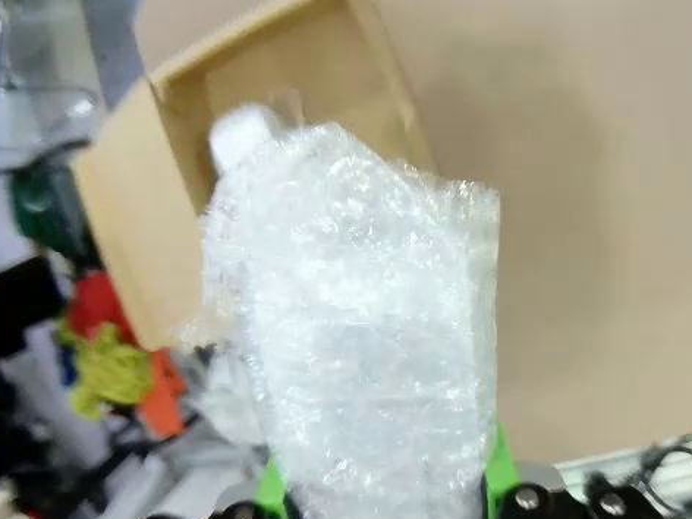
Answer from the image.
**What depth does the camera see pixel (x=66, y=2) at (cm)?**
It's roughly 158.8 centimeters from the lens.

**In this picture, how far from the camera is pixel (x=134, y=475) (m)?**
Looks like 1.857 meters.

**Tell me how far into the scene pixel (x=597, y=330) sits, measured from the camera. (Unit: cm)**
About 43.6 centimeters from the camera.

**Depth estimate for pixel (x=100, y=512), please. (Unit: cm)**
Close to 190.4 centimeters.

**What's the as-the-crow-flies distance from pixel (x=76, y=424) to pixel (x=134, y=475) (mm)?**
My estimate is 442 millimeters.

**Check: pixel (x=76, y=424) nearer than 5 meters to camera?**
yep

